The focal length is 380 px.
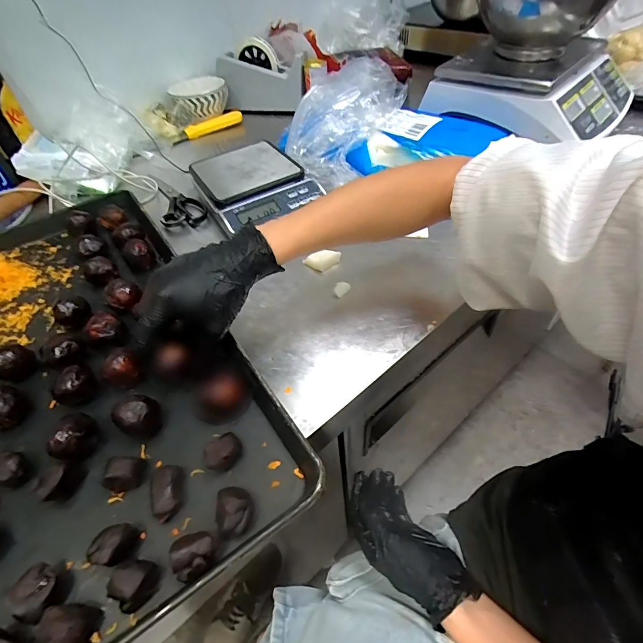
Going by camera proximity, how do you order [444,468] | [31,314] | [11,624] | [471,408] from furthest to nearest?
[471,408], [444,468], [31,314], [11,624]

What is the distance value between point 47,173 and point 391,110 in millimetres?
594

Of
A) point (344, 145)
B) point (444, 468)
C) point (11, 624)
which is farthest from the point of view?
point (444, 468)

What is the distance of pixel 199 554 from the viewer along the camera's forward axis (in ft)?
0.891

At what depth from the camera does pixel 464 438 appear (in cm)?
108.9

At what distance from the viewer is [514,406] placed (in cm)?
115.5

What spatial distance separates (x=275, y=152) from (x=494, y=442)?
0.972 m

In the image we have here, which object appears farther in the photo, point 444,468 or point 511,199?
point 444,468

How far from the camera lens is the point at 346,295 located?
459 mm

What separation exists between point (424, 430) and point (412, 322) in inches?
29.69

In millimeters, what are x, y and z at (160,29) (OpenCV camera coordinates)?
(-417, -755, 973)

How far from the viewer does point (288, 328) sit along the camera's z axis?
435 mm

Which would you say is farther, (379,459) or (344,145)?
(379,459)

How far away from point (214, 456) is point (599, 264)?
0.332m

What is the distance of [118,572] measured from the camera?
0.265 m

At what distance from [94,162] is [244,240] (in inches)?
19.03

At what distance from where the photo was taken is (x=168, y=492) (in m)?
0.305

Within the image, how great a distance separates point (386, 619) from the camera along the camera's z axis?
380 millimetres

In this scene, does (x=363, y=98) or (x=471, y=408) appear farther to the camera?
(x=471, y=408)

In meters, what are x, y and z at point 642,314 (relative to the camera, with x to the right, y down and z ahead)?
(0.204, -0.005, 0.240)

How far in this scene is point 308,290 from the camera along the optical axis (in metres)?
0.475

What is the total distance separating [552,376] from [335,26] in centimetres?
118.5

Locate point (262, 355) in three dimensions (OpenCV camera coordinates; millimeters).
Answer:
(-64, 36, 409)
